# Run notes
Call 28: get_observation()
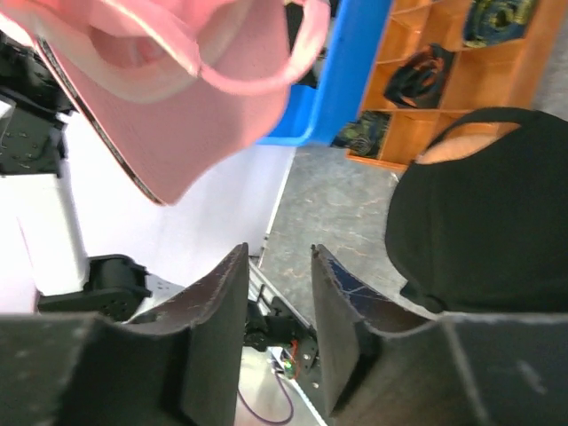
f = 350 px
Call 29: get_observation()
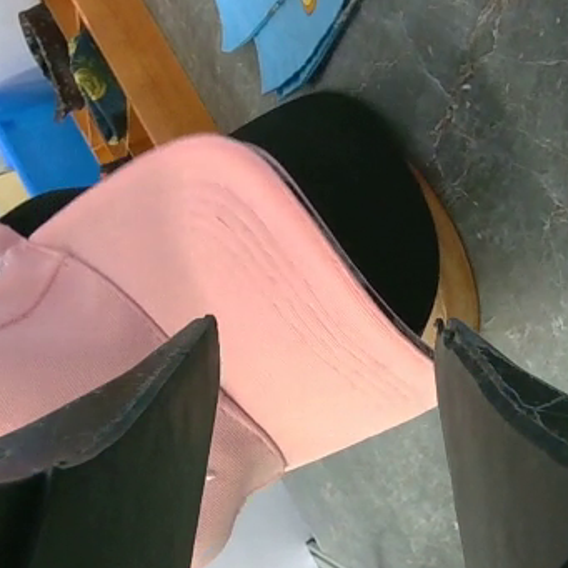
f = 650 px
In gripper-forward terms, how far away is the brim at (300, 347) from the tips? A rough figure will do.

43 mm

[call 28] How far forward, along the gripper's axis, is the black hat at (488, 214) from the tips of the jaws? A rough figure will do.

55 mm

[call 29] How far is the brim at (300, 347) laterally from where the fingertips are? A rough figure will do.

Left by 10 mm

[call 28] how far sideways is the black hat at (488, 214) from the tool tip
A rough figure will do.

Right by 131 mm

